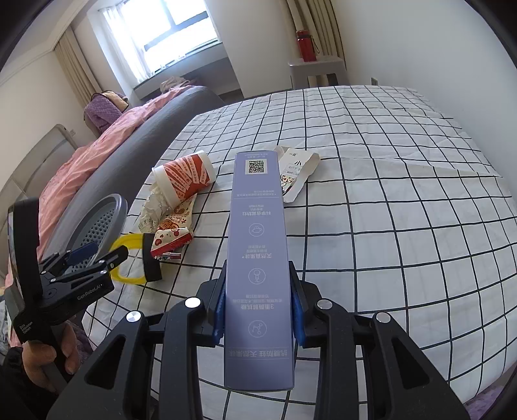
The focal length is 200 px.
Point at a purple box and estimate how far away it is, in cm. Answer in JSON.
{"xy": [257, 309], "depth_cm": 8.5}
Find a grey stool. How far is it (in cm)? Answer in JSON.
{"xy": [327, 64], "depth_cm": 70.3}
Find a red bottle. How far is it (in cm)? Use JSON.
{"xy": [306, 48], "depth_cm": 71.6}
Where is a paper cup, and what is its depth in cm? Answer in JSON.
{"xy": [180, 178], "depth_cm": 25.1}
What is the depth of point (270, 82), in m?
1.66
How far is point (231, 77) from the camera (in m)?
1.94
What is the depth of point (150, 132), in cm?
67.3
